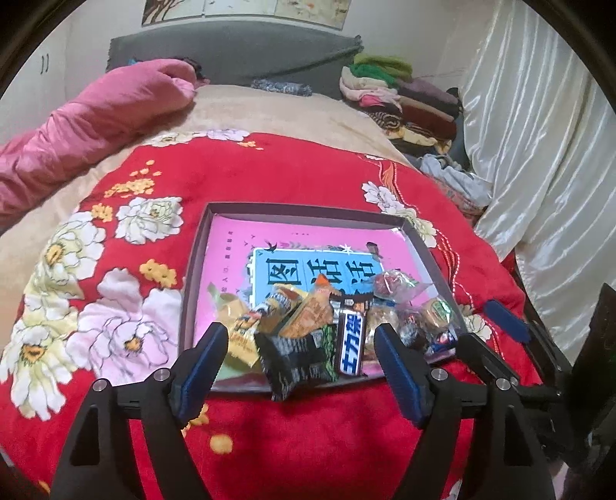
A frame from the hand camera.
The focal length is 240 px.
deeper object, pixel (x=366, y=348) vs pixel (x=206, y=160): pixel (x=206, y=160)
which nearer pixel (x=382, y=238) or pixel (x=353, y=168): pixel (x=382, y=238)
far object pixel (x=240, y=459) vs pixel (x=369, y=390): pixel (x=369, y=390)
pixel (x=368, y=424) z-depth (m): 0.175
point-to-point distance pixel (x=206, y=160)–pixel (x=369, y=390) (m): 0.455
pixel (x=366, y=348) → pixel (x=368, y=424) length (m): 0.075
